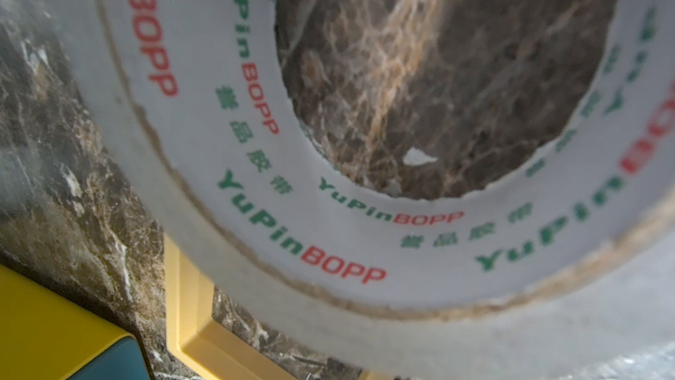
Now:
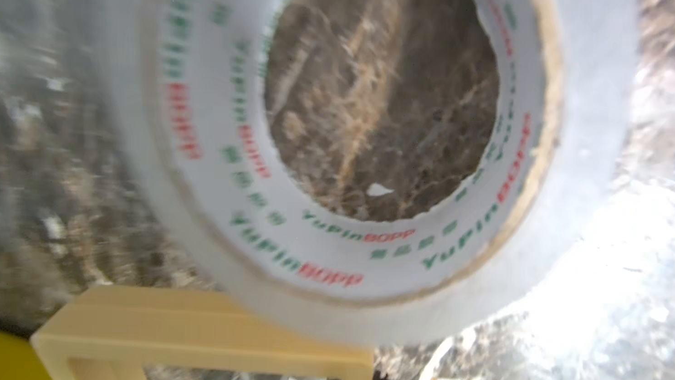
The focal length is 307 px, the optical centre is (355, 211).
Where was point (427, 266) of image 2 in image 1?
[485, 267]
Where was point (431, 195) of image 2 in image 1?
[489, 167]
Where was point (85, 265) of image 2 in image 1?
[103, 226]
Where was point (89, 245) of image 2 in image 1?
[104, 206]
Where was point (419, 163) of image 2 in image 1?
[476, 122]
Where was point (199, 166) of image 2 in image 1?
[177, 106]
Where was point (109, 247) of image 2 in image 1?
[122, 208]
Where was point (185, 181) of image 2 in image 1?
[151, 123]
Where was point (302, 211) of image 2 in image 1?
[316, 179]
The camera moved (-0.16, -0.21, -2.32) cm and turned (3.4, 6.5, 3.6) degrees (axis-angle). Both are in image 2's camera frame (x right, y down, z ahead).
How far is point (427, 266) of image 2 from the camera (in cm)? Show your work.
In image 1: (485, 267)
Lens distortion: small
Corrected for the turn = (485, 267) rotated by (-3.4, -6.5, -3.6) degrees = (451, 276)
Disparity in x = 451 − 427 = 24 px
Pixels from centre = 451 − 355 = 96 px
Depth = (focal length × move right − pixels from centre × move ahead) / disparity = (307 × (-0.16) − 96 × (-2.32)) / 24 = (-49.12 − (-222.72)) / 24 = 173.6 / 24 = 7.2 cm
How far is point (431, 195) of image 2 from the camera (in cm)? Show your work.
In image 1: (489, 167)
Lens distortion: small
Corrected for the turn = (489, 167) rotated by (-3.4, -6.5, -3.6) degrees = (446, 180)
Disparity in x = 446 − 431 = 15 px
Pixels from centre = 446 − 355 = 91 px
Depth = (focal length × move right − pixels from centre × move ahead) / disparity = (307 × (-0.16) − 91 × (-2.32)) / 15 = (-49.12 − (-211.12)) / 15 = 162 / 15 = 10.8 cm
